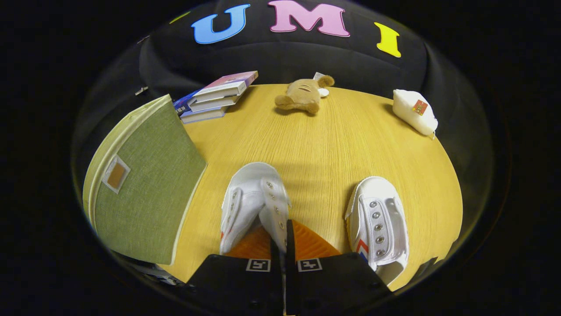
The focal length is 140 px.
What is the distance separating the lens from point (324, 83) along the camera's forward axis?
1.323ft

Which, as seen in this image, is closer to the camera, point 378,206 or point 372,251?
point 372,251

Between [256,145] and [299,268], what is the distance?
268 mm

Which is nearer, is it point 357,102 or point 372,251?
point 372,251

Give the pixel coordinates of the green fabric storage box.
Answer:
[144,184]

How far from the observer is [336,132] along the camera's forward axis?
0.308 metres

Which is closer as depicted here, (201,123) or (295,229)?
(295,229)

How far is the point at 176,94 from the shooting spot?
656mm

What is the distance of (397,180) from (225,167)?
1.093 feet

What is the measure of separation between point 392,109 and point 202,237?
2.287 feet

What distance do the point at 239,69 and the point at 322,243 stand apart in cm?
80.5

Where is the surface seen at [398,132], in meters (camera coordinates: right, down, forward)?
(0.324, -0.101, 0.308)

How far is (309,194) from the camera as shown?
213 mm

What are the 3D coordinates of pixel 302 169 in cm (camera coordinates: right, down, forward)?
(3.0, 1.1, 24.6)

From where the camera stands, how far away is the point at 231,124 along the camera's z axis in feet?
1.173

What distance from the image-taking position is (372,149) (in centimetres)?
27.0

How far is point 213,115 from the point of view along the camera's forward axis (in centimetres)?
38.0

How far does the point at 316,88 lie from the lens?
38.6 cm
